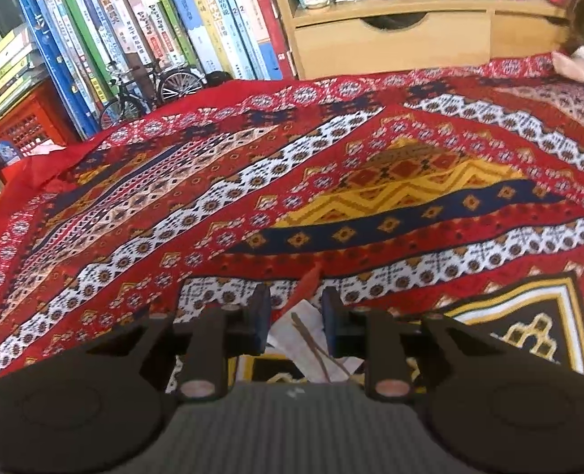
Prompt: Tell me which of pixel (x=176, y=20) and pixel (x=298, y=454) sits nearer to the lens. Format: JSON
Response: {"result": "pixel (x=298, y=454)"}

Prompt: camera to pixel (x=499, y=195) distance pls
I need it in inches. A rough figure will do. Format: JSON
Response: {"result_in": 8}

Prompt: Which is more close to camera, pixel (x=510, y=17) or pixel (x=162, y=119)? Format: JSON
Response: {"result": "pixel (x=510, y=17)"}

Prompt: Could you estimate how far pixel (x=296, y=208) is from the camera? I need it in inches. A rough figure will do. Format: JSON
Response: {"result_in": 10}

Prompt: how about pixel (x=563, y=183), is it farther than 13 in from the camera
Format: JSON
Response: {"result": false}

